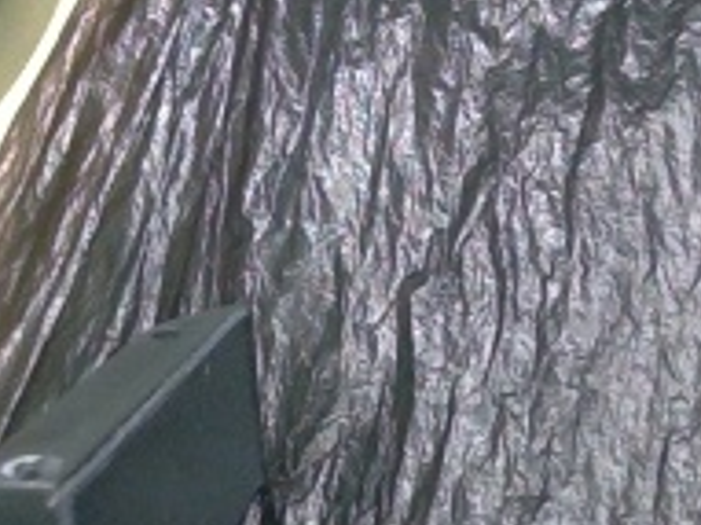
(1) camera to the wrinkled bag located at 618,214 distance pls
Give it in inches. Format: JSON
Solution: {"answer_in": 4.4}
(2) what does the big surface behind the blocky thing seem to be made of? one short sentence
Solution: it looks like thin, shiny plastic.
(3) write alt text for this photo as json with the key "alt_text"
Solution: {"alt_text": "close-up of crinkled, shiny dark grey plastic with a dark blocky object at the lower left"}
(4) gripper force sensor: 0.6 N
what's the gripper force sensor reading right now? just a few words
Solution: 0.6 N
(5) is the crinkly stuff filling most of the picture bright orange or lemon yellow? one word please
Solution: grey
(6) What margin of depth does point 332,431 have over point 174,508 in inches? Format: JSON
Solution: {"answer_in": 1.0}
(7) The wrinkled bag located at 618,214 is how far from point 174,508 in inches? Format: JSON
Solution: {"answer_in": 2.8}
